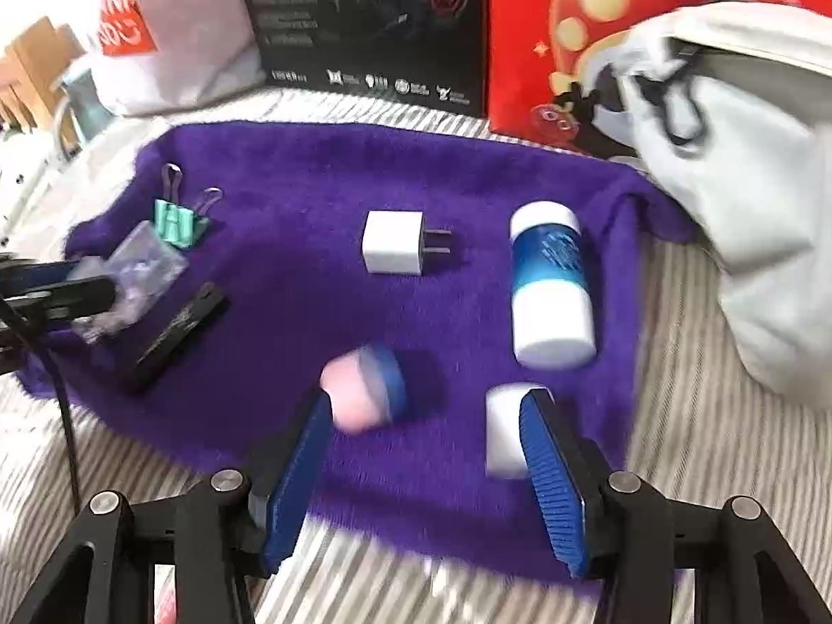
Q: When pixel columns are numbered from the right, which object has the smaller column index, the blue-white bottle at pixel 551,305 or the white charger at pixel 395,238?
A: the blue-white bottle
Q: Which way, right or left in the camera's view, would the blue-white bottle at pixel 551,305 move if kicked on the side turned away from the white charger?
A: left
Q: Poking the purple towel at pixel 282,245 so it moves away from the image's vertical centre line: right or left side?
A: right
